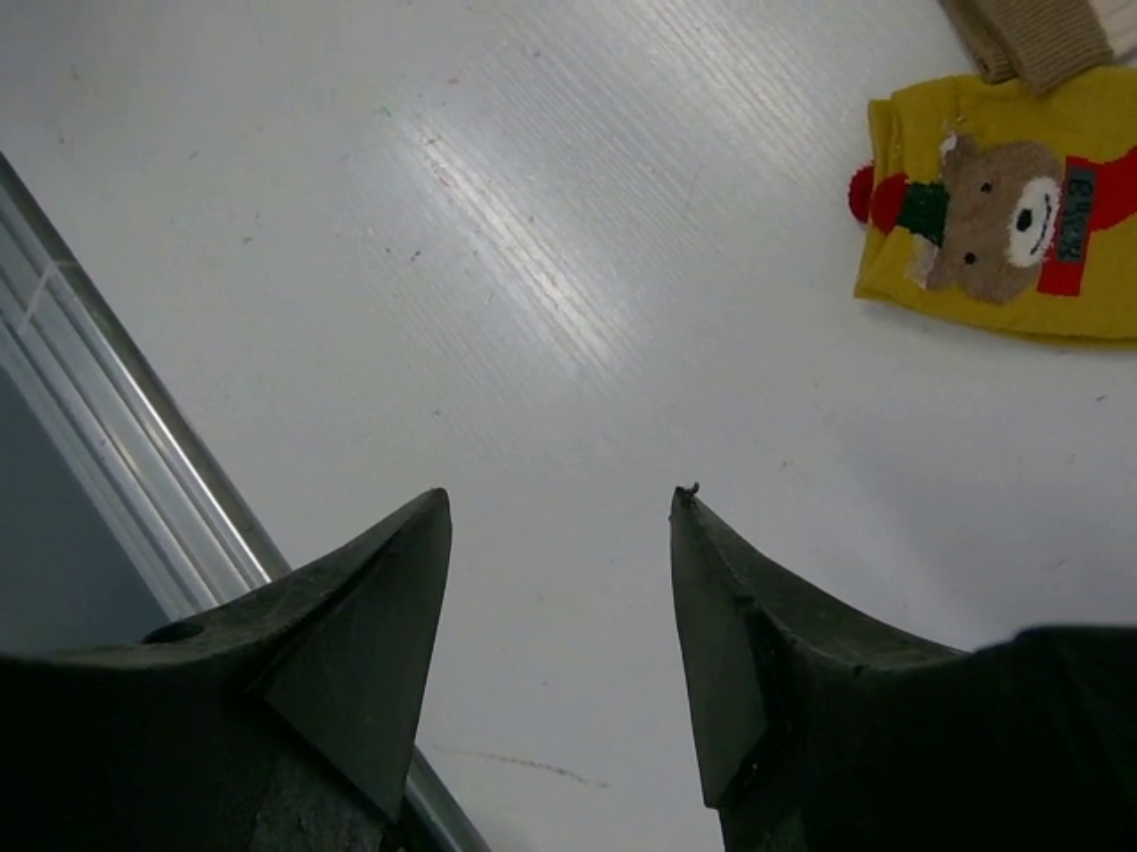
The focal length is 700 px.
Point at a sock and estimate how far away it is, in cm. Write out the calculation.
Position in the image: (997, 203)
Edge pixels: (993, 86), (993, 329)
Size in pixels = 329 - 86 = 243 px
Physical size ~ 7.8 cm
Distance from the camera = focal length * physical size / size in pixels = 700 * 7.8 / 243 = 22.5 cm
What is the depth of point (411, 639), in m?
0.118
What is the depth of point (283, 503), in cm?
38.4
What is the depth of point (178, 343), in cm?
40.0
